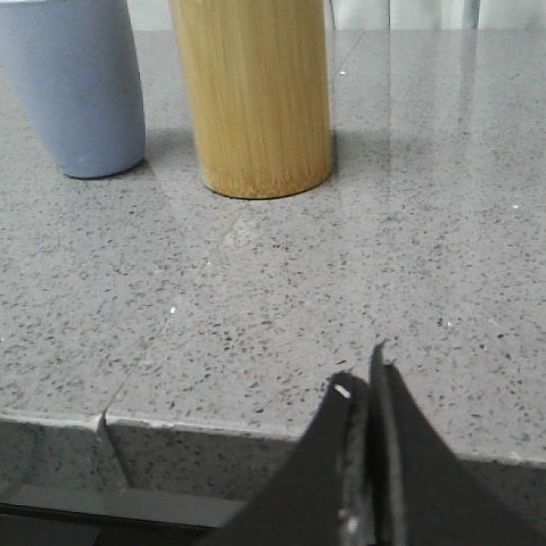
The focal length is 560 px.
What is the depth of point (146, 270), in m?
0.264
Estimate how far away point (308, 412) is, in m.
0.186
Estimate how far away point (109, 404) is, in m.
0.193
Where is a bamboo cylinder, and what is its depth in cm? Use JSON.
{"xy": [251, 54], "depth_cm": 27.6}
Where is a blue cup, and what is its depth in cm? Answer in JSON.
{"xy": [67, 56], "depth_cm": 30.4}
